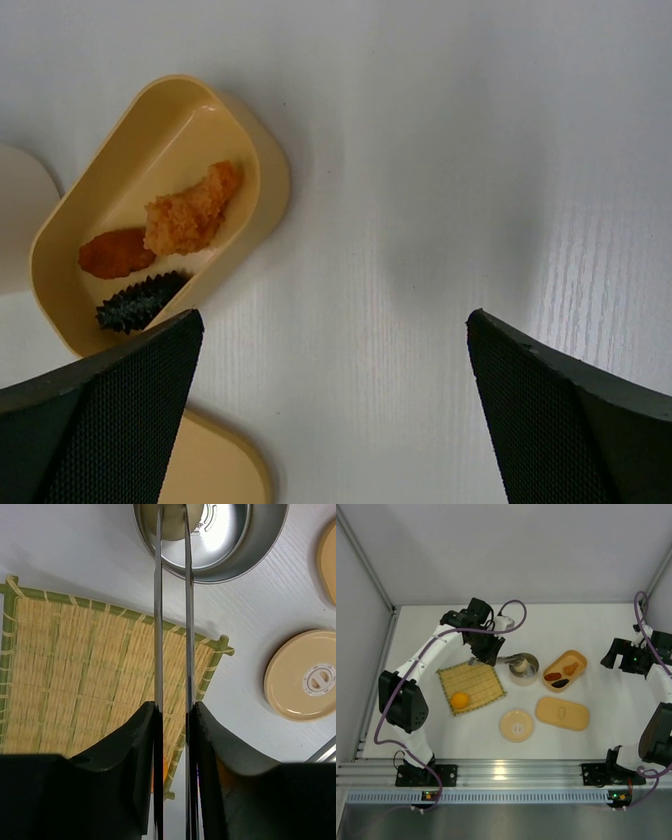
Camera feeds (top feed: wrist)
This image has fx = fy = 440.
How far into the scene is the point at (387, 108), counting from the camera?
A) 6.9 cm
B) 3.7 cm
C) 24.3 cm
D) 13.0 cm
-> C
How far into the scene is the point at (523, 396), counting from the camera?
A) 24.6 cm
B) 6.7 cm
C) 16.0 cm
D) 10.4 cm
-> D
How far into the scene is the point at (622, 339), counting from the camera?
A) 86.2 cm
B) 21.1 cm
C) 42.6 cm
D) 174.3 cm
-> B
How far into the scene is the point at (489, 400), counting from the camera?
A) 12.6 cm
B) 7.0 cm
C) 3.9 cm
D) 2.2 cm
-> A
